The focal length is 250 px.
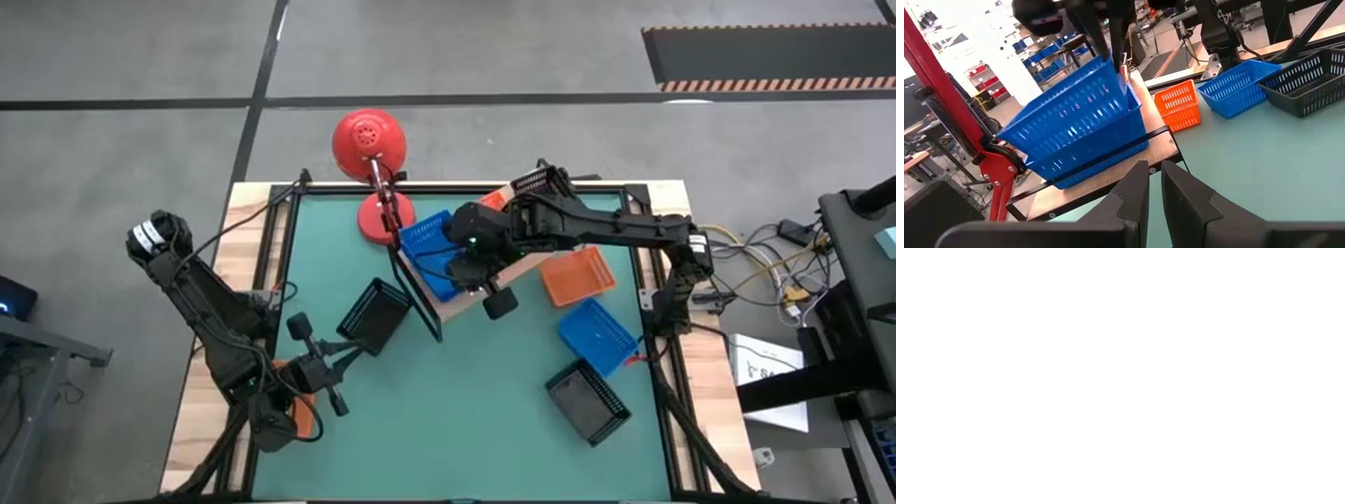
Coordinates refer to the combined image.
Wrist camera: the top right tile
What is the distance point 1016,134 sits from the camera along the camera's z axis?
0.256 meters

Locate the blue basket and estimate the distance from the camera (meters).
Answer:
(1096,152), 0.270 meters

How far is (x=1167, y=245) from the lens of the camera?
342 mm

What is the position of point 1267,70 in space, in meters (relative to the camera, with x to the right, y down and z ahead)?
(0.315, -0.117, 0.529)

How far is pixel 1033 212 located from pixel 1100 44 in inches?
8.18

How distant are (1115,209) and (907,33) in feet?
0.818

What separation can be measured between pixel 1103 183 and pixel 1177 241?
0.642 ft

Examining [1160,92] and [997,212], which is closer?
[997,212]

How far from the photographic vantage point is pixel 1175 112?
0.547 metres

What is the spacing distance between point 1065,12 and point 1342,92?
0.456 metres

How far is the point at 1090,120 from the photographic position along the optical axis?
0.260 meters

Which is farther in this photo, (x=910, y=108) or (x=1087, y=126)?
(x=910, y=108)

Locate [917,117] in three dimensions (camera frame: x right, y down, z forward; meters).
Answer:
(-2.257, -0.074, 2.727)

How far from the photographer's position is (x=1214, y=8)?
578 mm

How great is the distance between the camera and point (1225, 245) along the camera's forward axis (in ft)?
0.155

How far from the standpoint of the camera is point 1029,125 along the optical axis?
0.254 m

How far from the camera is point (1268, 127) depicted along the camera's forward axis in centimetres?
43.8
